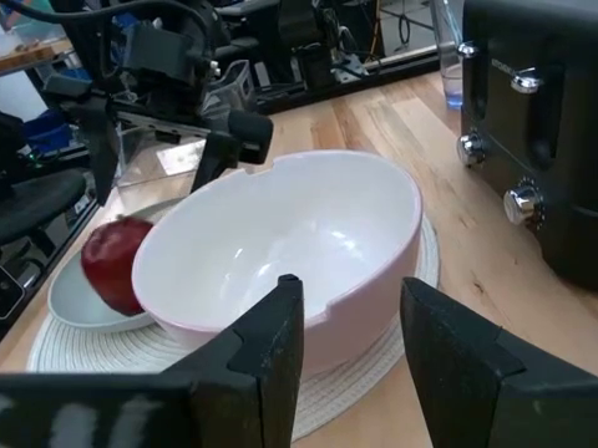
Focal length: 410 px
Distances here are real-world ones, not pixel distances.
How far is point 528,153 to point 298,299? 263 millimeters
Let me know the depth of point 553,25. 223 millimeters
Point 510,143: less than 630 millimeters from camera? Yep
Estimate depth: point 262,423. 62 millimeters
